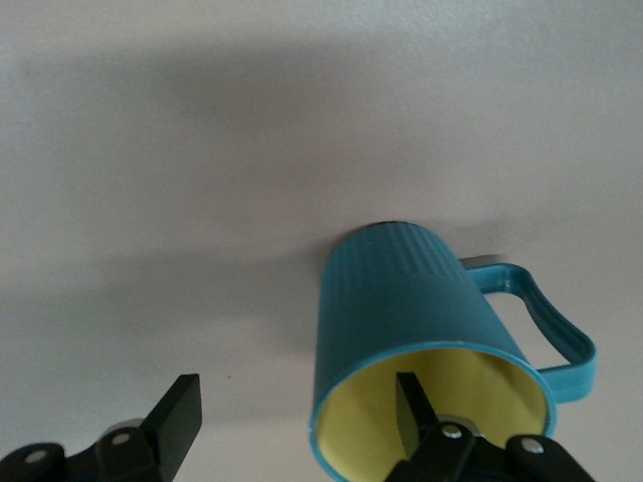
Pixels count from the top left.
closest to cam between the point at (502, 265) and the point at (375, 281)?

the point at (375, 281)

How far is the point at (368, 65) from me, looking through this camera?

0.167 metres.

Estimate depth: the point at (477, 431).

Looks like 0.146 metres.

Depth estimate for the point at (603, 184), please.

0.190 metres from the camera.

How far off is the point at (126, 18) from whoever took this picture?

Depth: 0.159 metres.

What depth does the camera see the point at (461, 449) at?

Somewhere near 0.100 metres.

